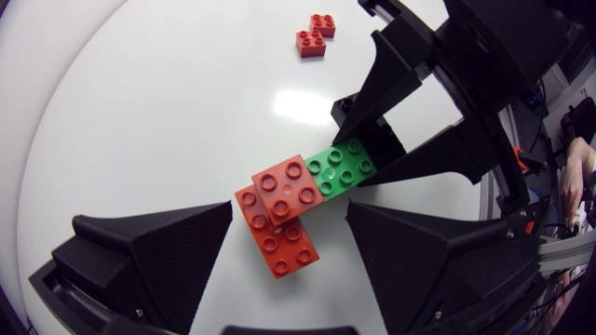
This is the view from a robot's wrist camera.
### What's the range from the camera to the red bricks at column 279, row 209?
4.4 inches.

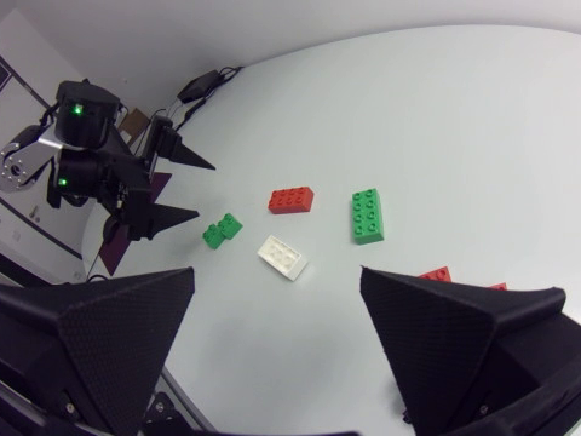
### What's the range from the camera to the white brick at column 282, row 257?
13.8 inches.

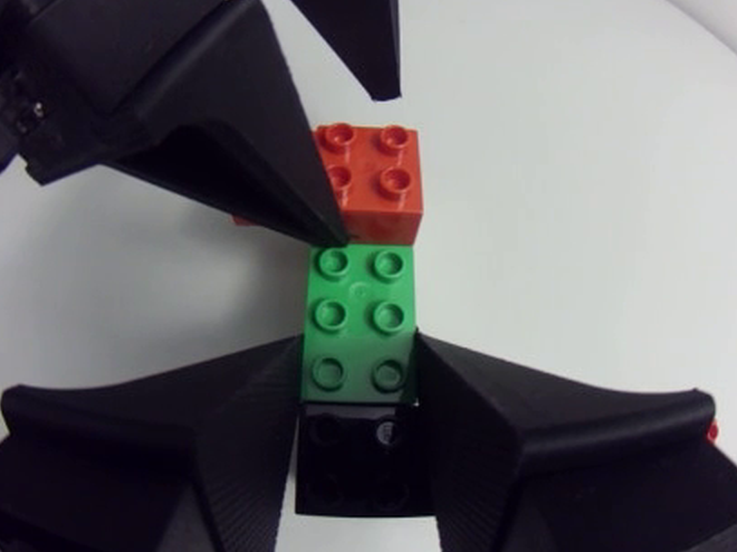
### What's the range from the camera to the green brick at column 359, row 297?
4.9 inches.

